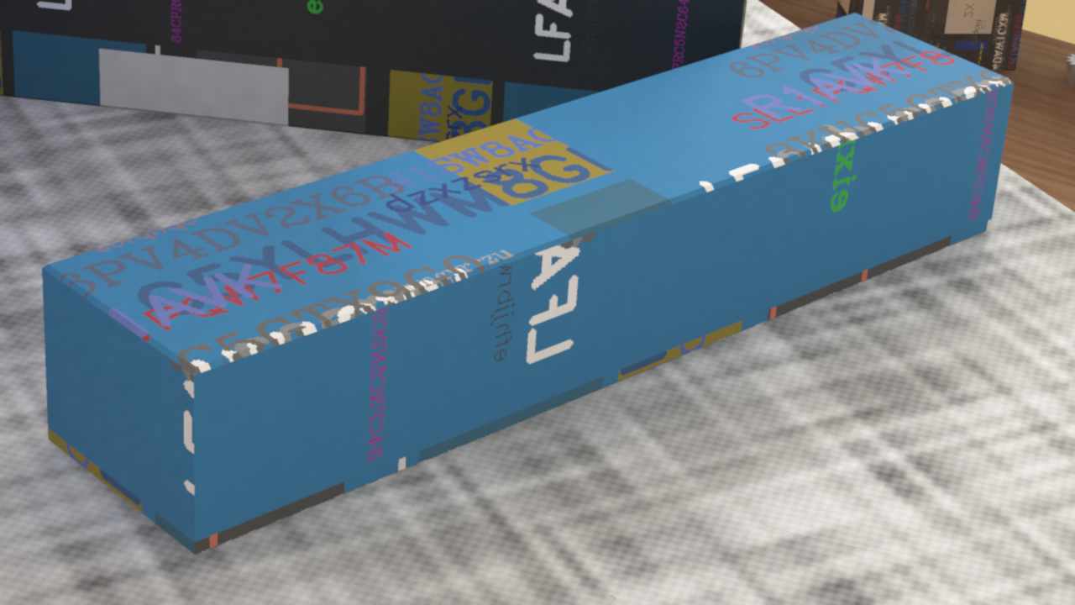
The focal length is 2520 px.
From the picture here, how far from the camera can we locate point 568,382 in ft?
1.535

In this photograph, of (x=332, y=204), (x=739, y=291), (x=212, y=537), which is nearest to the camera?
(x=212, y=537)

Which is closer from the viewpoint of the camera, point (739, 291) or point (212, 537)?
point (212, 537)

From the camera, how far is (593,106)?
50.3cm

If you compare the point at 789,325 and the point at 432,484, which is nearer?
the point at 432,484

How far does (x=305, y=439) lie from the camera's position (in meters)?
0.426

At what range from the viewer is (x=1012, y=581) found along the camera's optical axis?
428 mm

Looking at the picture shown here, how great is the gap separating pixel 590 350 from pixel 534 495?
37 millimetres

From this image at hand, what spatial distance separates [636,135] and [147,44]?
0.433ft

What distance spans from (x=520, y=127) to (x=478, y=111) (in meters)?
0.072

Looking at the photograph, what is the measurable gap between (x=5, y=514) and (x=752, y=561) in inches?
4.99

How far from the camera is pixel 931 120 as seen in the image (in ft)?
1.685

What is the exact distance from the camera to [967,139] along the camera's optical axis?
525 mm

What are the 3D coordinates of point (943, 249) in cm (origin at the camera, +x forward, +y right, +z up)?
(53.7, 8.6, 1.1)

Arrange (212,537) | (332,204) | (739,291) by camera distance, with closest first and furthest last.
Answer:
(212,537)
(332,204)
(739,291)

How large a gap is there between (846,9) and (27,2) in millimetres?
1372

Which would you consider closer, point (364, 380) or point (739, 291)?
point (364, 380)

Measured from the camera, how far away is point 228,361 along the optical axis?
0.407 metres

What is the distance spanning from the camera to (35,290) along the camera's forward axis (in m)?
0.497

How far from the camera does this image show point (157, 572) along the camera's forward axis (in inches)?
16.35

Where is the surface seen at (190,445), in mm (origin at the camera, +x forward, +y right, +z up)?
(410, -56, -23)

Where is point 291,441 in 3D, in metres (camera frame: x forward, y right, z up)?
(0.424, -0.041, -0.023)
